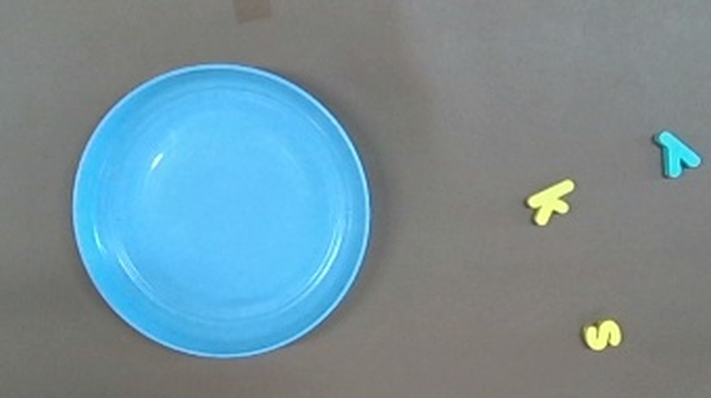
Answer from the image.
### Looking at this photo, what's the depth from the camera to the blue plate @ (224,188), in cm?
56 cm

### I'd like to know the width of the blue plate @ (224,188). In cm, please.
20 cm

